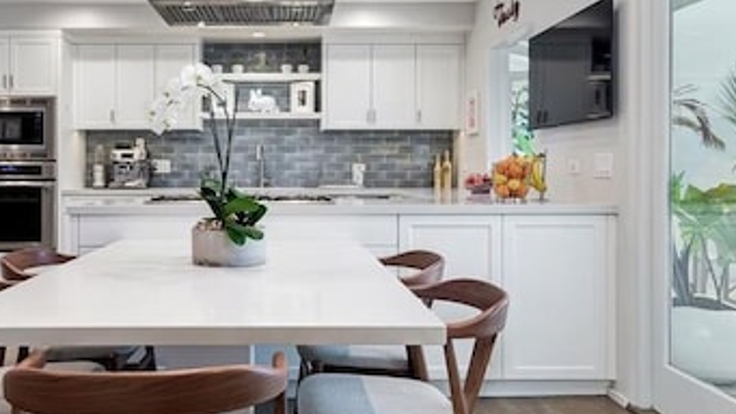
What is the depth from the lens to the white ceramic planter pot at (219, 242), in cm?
213.5
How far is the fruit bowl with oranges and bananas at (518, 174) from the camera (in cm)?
342.2
